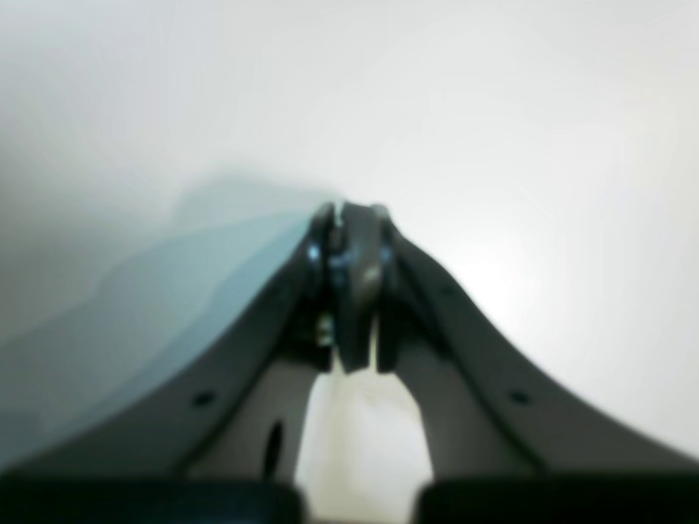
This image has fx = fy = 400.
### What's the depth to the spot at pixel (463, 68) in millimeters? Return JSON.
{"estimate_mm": 123}

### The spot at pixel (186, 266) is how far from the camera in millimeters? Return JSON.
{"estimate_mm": 117}

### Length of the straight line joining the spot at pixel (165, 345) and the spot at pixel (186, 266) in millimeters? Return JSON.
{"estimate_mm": 24}

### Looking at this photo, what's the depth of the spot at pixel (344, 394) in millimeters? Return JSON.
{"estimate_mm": 130}

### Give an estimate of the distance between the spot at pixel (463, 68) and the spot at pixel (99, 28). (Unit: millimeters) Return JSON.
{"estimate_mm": 103}

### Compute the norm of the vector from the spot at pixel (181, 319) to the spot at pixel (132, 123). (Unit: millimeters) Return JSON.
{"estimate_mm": 55}

